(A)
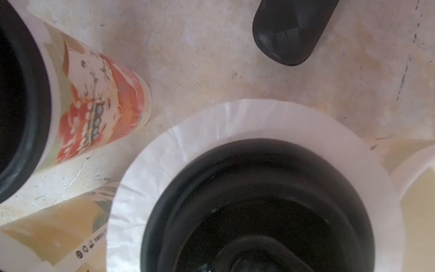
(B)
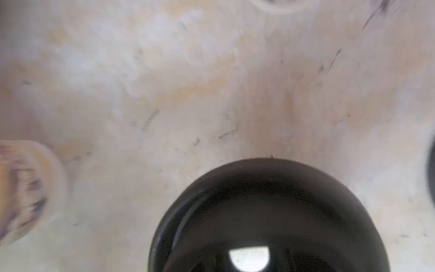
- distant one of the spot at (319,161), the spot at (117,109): The spot at (117,109).
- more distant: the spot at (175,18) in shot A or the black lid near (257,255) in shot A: The spot at (175,18) in shot A.
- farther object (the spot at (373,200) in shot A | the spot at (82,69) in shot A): The spot at (82,69) in shot A.
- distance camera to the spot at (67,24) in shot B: 21.4 centimeters.
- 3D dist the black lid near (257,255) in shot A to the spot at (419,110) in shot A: 26.9 centimeters.
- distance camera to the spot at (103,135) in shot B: 21.3 centimeters.
